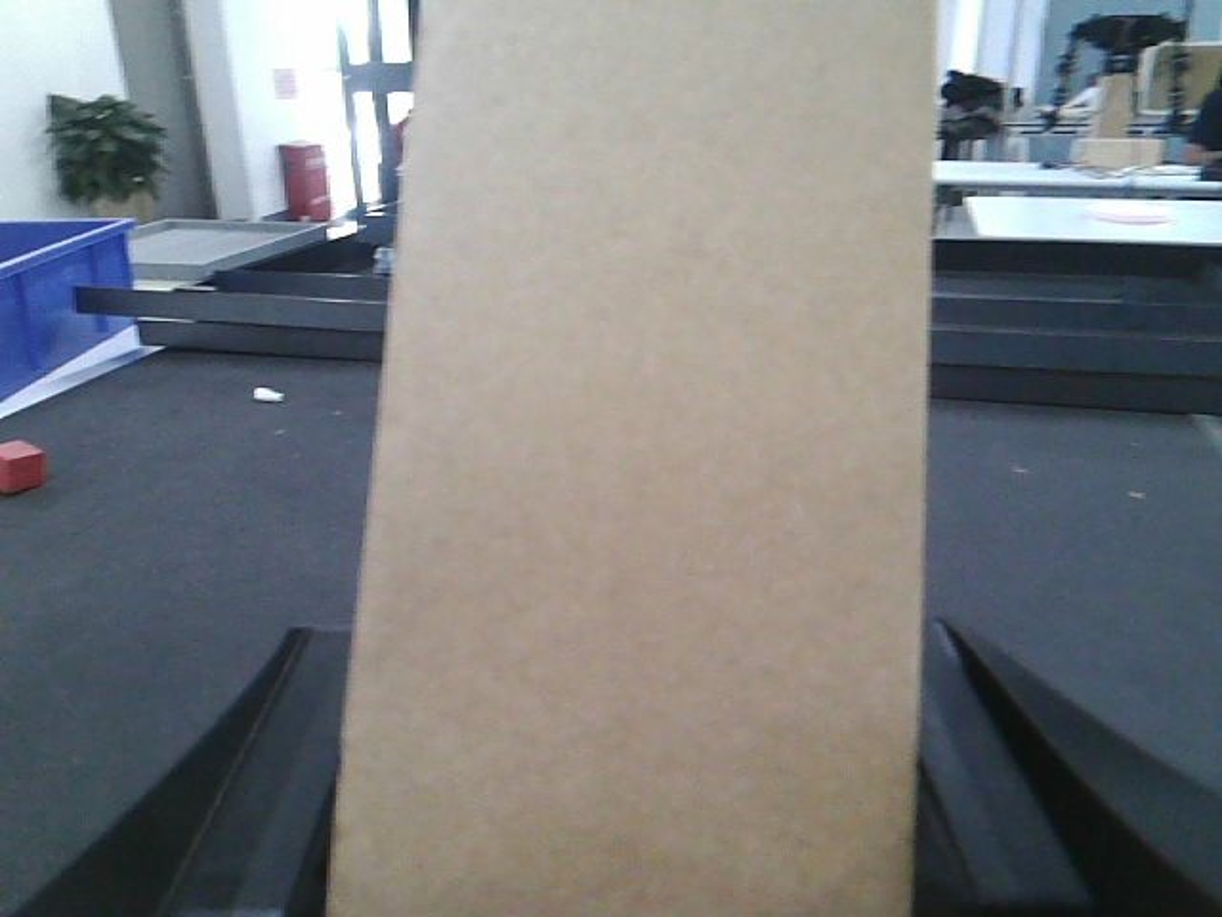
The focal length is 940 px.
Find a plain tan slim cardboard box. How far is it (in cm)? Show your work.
Pixel: (642, 478)
Edges: (375, 451), (925, 466)
Size in the image = sqrt((925 - 375)^2 + (466 - 451)^2) = 550 px
Actual size ≈ 5.2 cm
Depth = focal length * actual size / size in the image = 940 * 5.2 / 550 = 8.9 cm
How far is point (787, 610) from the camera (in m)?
0.09
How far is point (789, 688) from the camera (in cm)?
8.7
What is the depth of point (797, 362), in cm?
9.0
